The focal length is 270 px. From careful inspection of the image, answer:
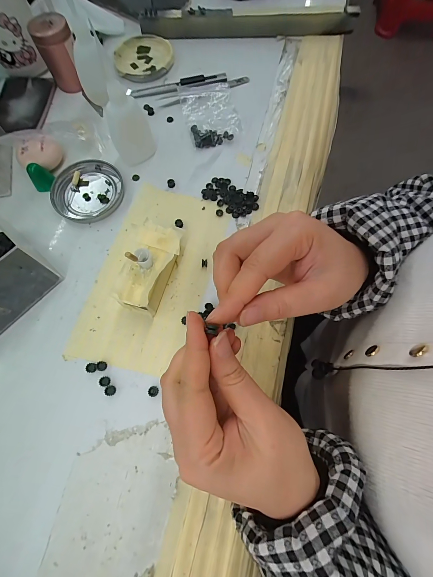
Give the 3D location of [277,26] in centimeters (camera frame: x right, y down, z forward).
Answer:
(8.4, -36.7, 37.4)

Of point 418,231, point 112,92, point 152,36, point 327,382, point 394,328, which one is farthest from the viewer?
point 152,36

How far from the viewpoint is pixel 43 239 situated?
284mm

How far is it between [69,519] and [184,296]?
0.663ft

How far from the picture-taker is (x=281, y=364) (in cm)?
24.8

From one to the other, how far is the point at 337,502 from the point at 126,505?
6.39 inches

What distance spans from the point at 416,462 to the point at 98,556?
0.232 meters

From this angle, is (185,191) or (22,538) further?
(185,191)

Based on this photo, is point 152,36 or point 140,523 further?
point 152,36

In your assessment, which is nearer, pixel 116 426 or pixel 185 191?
pixel 116 426

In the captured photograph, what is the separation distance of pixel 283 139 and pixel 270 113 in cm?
5.0

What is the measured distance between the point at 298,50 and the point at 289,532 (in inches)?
20.37

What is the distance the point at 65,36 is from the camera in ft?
0.995

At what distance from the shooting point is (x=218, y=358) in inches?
6.12

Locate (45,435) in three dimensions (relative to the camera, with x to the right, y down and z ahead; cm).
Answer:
(-14.8, 12.7, 22.8)

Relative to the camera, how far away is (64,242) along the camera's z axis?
0.285 m

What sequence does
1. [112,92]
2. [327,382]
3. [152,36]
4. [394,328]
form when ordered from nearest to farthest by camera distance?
[394,328], [112,92], [327,382], [152,36]

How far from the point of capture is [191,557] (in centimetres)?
19.8

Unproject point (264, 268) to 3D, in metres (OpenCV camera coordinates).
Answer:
(0.028, -0.012, 0.160)

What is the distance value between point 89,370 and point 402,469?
0.237 m

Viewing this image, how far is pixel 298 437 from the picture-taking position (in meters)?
0.160

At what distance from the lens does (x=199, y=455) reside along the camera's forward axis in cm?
13.8

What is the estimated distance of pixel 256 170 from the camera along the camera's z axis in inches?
12.33
